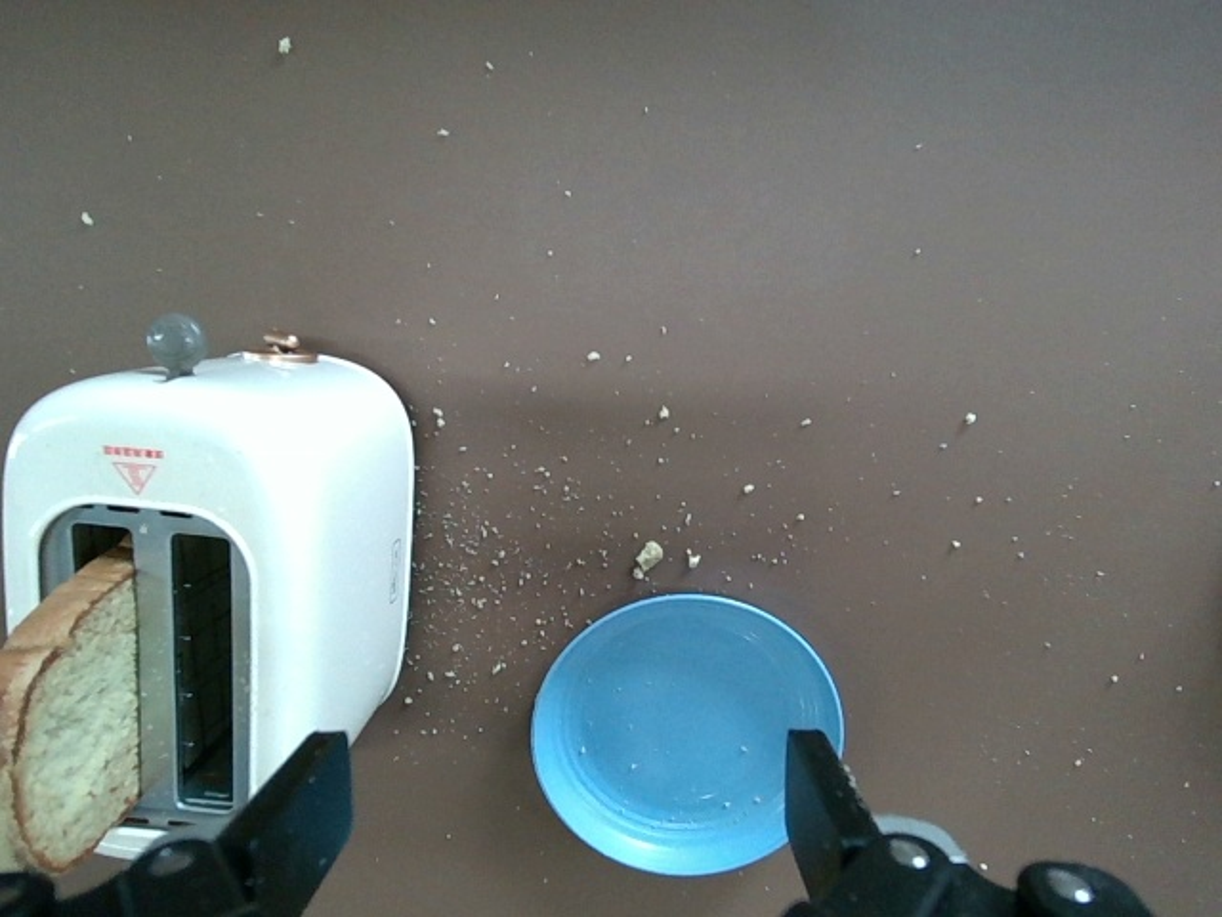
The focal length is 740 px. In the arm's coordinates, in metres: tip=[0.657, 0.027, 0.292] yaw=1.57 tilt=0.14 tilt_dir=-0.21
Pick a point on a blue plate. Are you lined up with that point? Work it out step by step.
Blue plate: at (669, 707)
Where the gripper would land: (614, 457)
Error right in the image ≈ 0.032 m
Error up in the image ≈ -0.166 m
Image right, in the arm's axes = (cos(yaw), sin(yaw)) = (cos(1.57), sin(1.57)) = (0.001, 1.000)
Image up, in the arm's axes = (-sin(yaw), cos(yaw)) = (-1.000, 0.001)
Move = error right * image right + error up * image up = 0.032 * (0.001, 1.000) + (-0.166) * (-1.000, 0.001) = (0.166, 0.032) m
New position = tip + move = (0.657, 0.027) + (0.166, 0.032) = (0.823, 0.059) m
Length of the move = sqrt(0.166^2 + 0.032^2) = 0.169 m
Lined up (within 0.02 m)? 0.169 >= 0.02, so no
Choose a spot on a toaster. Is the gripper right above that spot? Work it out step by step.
Toaster: at (252, 472)
Where the gripper would land: (614, 457)
Error right in the image ≈ -0.138 m
Error up in the image ≈ 0.032 m, ignoring height (the point only appears below the landing spot because of the viewpoint)
Image right, in the arm's axes = (cos(yaw), sin(yaw)) = (cos(1.57), sin(1.57)) = (0.001, 1.000)
Image up, in the arm's axes = (-sin(yaw), cos(yaw)) = (-1.000, 0.001)
Move = error right * image right + error up * image up = -0.138 * (0.001, 1.000) + 0.032 * (-1.000, 0.001) = (-0.032, -0.138) m
New position = tip + move = (0.657, 0.027) + (-0.032, -0.138) = (0.625, -0.111) m
Length of the move = sqrt((-0.032)^2 + (-0.138)^2) = 0.142 m
Lined up (within 0.02 m)? 0.142 >= 0.02, so no
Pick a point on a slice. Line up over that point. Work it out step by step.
Slice: at (69, 715)
Where the gripper would land: (614, 457)
Error right in the image ≈ -0.200 m
Error up in the image ≈ -0.052 m
Image right, in the arm's axes = (cos(yaw), sin(yaw)) = (cos(1.57), sin(1.57)) = (0.001, 1.000)
Image up, in the arm's axes = (-sin(yaw), cos(yaw)) = (-1.000, 0.001)
Move = error right * image right + error up * image up = -0.200 * (0.001, 1.000) + (-0.052) * (-1.000, 0.001) = (0.052, -0.200) m
New position = tip + move = (0.657, 0.027) + (0.052, -0.200) = (0.709, -0.173) m
Length of the move = sqrt(0.052^2 + (-0.200)^2) = 0.207 m
Already lined up (within 0.02 m)? 0.207 >= 0.02, so no
